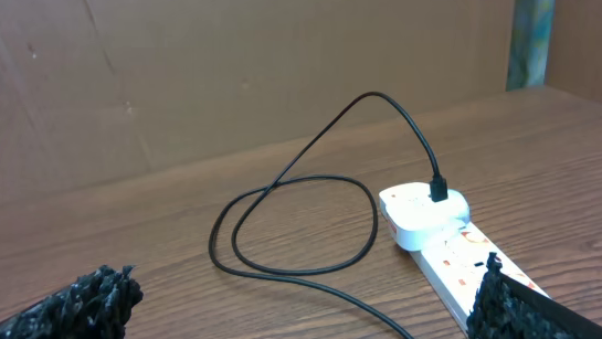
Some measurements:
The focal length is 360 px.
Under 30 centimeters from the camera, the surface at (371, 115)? No.
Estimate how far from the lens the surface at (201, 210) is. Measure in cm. Approximately 48.4 centimeters.
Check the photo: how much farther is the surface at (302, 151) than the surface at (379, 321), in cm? The surface at (302, 151) is farther by 24.8 centimeters.
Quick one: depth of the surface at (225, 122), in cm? That's 61.0 centimeters.
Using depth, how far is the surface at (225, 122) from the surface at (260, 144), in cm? My estimate is 7.1 centimeters.
